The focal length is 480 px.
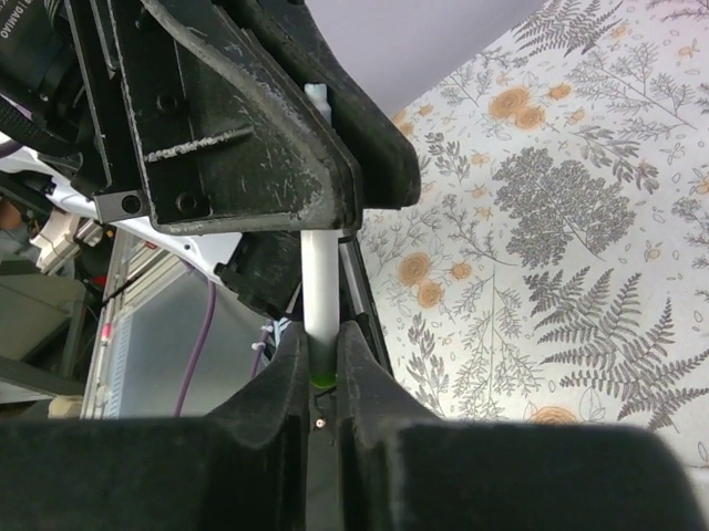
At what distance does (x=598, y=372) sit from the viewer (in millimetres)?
364

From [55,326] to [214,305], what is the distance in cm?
257.8

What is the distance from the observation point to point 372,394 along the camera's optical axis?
0.087 meters

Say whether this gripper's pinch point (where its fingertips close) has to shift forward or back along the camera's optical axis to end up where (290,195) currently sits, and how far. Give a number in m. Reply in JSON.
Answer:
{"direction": "back", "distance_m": 0.036}

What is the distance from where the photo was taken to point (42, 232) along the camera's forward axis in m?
1.258

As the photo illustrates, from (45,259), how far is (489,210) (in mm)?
1244

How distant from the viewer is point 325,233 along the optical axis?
11.5cm

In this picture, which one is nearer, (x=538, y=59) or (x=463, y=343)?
(x=463, y=343)

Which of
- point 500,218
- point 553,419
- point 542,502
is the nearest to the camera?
point 542,502

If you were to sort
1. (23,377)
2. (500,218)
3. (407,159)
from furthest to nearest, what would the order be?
(23,377) > (500,218) > (407,159)

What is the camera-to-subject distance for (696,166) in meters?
0.396

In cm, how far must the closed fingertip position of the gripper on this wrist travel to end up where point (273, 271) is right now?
31.5

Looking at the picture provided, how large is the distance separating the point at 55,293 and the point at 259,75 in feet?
9.938

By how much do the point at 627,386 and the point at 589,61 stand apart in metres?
0.345

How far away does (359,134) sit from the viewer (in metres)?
0.108

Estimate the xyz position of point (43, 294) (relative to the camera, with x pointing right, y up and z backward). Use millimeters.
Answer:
(-1763, -166, -2600)

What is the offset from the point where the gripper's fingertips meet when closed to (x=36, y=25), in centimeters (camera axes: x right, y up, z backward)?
(-11.8, 11.6, -3.5)

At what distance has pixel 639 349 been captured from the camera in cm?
35.6

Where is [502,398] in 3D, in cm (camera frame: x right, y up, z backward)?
(12.0, -10.9, -39.7)

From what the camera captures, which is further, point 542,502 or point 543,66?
point 543,66

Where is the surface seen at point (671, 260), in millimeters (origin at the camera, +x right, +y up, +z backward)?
(239, 4, -373)

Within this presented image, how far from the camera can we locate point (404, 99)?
712 mm

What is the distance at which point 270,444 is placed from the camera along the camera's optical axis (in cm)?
5.9

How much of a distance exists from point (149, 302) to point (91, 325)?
6.656 feet

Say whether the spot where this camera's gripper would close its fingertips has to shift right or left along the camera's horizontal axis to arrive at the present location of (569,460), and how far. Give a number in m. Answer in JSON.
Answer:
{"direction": "right", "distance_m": 0.024}

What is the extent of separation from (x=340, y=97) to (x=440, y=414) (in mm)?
73

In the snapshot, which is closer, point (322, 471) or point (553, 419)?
point (553, 419)
